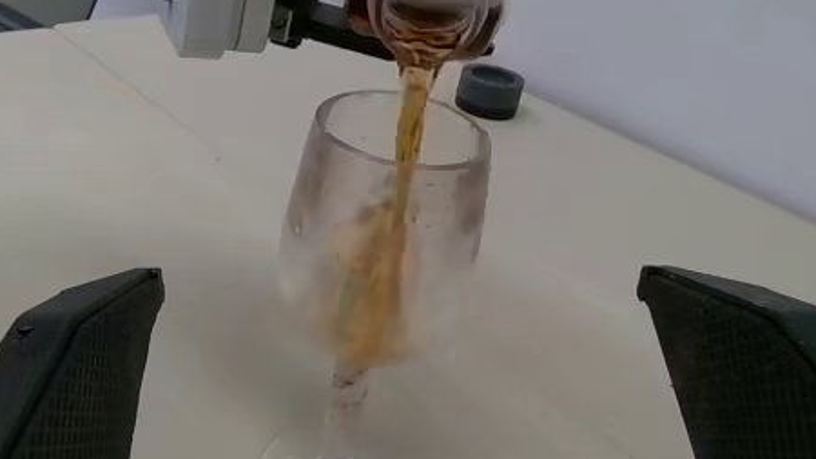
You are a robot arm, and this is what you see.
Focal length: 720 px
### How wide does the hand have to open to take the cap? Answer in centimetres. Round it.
Approx. 6cm

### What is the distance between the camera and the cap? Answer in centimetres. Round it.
Approx. 68cm

